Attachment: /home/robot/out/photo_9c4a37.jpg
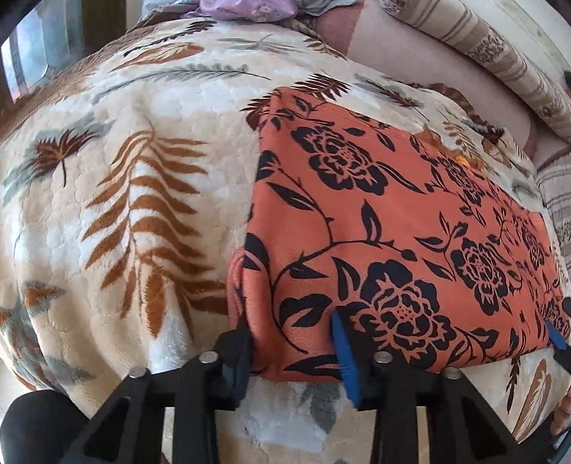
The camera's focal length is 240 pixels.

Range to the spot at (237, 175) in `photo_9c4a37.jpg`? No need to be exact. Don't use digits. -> seventeen centimetres
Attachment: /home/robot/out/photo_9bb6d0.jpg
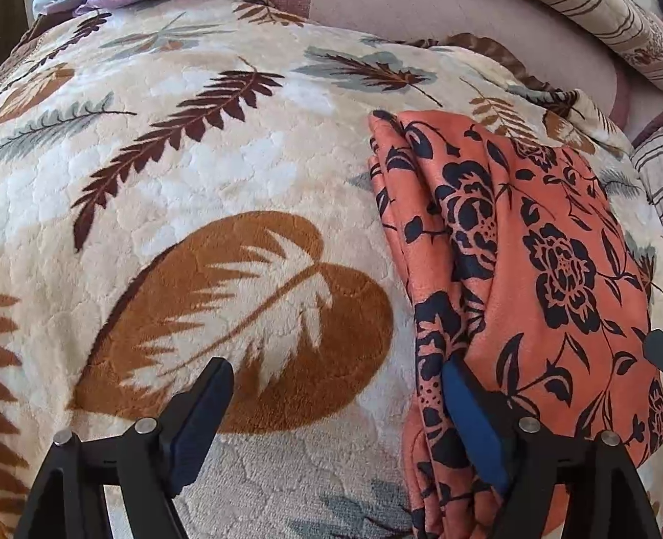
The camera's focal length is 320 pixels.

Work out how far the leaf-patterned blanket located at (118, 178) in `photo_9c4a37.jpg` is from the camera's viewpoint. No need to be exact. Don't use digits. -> fourteen centimetres
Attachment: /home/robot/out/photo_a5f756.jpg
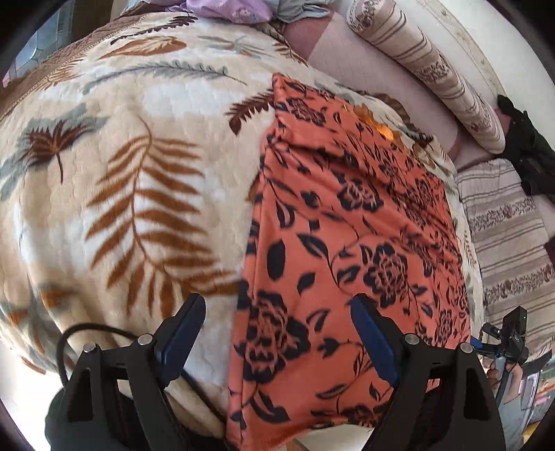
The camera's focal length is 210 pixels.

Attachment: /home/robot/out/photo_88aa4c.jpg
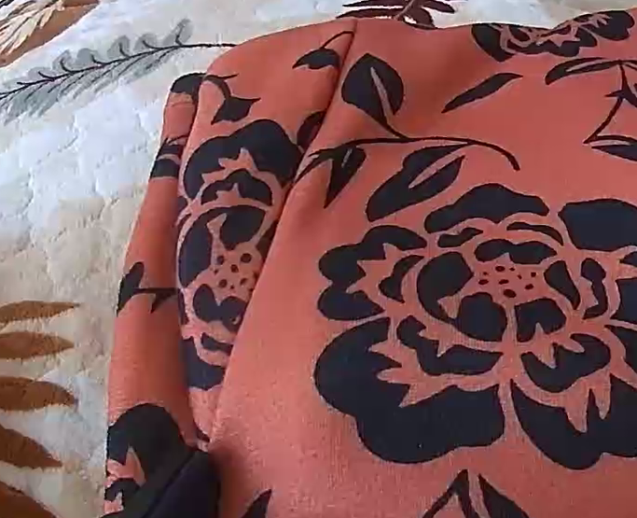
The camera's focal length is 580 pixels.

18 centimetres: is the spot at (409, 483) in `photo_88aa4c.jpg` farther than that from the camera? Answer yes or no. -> no
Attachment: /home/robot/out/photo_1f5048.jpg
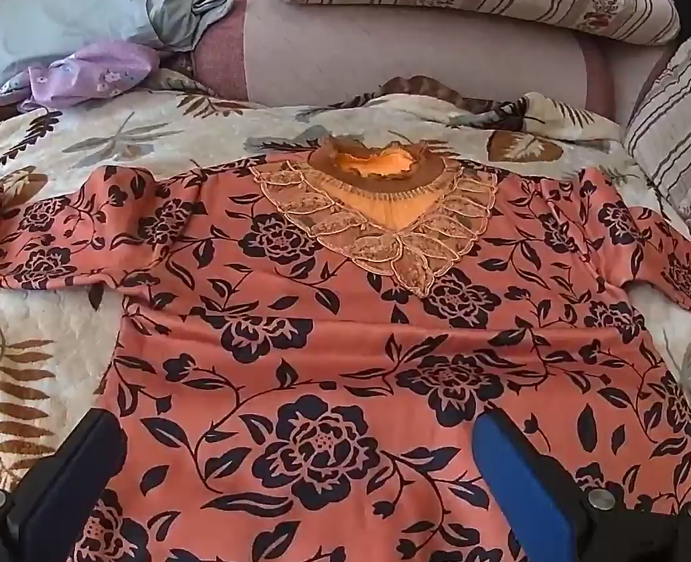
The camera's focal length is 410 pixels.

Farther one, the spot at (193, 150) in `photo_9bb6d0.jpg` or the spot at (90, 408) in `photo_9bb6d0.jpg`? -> the spot at (193, 150) in `photo_9bb6d0.jpg`
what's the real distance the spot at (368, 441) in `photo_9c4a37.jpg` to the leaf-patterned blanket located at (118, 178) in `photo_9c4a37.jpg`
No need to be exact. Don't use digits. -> twenty-four centimetres
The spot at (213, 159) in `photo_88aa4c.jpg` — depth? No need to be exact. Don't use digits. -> fourteen centimetres
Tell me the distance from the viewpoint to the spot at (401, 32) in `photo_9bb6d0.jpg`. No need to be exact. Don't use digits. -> thirty-eight centimetres
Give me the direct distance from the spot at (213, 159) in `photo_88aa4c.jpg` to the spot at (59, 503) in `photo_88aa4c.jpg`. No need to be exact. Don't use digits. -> ten centimetres
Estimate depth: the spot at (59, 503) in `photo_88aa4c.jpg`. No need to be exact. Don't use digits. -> thirteen centimetres
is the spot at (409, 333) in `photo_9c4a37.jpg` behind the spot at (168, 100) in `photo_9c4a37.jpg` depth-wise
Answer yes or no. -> no
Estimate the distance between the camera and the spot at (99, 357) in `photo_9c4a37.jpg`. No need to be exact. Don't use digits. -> eight centimetres
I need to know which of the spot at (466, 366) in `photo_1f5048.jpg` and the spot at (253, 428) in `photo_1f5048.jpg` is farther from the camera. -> the spot at (466, 366) in `photo_1f5048.jpg`
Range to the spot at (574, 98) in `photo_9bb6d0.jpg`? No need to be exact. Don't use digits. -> thirty-four centimetres
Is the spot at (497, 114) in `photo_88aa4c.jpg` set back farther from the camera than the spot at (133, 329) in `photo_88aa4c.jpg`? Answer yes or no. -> yes
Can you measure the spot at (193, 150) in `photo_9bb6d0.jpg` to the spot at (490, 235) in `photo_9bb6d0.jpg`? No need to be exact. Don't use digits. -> eighteen centimetres
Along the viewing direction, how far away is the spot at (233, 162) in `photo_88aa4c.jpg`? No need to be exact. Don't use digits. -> fourteen centimetres
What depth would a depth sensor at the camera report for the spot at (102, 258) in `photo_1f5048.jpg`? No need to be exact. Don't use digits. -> thirty-three centimetres
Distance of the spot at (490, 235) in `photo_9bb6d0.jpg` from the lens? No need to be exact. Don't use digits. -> thirteen centimetres
